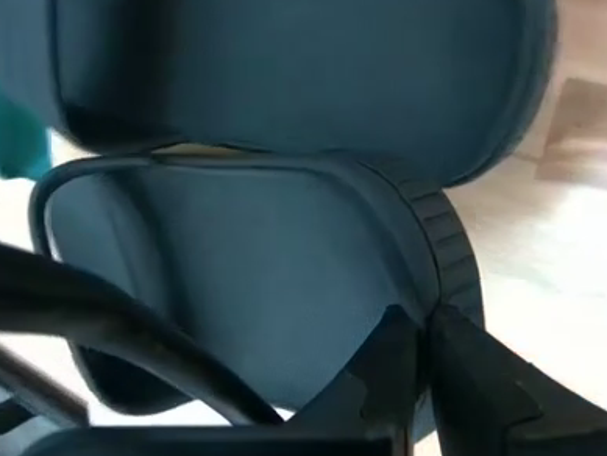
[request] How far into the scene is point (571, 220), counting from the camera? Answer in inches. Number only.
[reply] 7.5
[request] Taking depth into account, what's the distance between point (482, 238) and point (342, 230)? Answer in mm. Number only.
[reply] 108
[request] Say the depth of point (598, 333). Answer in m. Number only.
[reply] 0.198
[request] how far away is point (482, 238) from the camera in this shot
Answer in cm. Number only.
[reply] 21.6
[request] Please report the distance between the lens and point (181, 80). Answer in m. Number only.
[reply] 0.185
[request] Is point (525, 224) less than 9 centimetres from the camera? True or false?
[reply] False.
